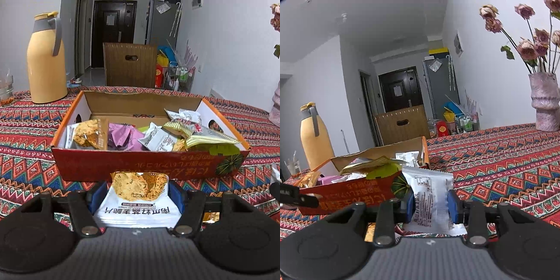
Which is at less depth: the silver-white sachet at pixel (431, 193) or the pink vase at pixel (545, 103)?
Between the silver-white sachet at pixel (431, 193) and the pink vase at pixel (545, 103), the lens is nearest to the silver-white sachet.

Which is at less depth: the point at (424, 132) or the point at (310, 77)?
Between the point at (424, 132) and the point at (310, 77), the lens is nearest to the point at (424, 132).

Which is at less depth: the point at (408, 89) or the point at (424, 184)?
Between the point at (408, 89) and the point at (424, 184), the lens is nearest to the point at (424, 184).

Which is at less depth: the point at (430, 149) or the point at (337, 146)?
Between the point at (430, 149) and the point at (337, 146), the lens is nearest to the point at (430, 149).

Depth estimate for the point at (423, 117), please. No need to be exact.
The estimated depth of the point at (423, 117) from the camera is 4 ft.

